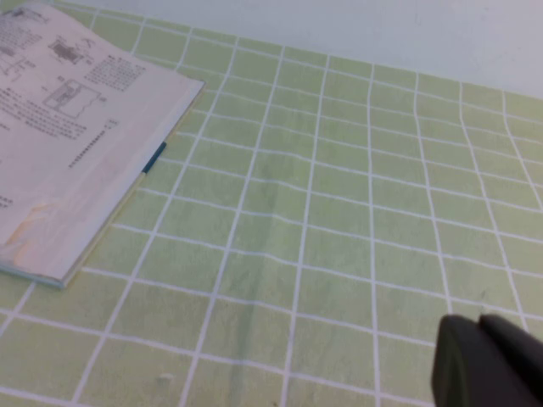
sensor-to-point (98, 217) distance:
332mm
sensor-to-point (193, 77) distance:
494mm
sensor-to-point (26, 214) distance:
317mm
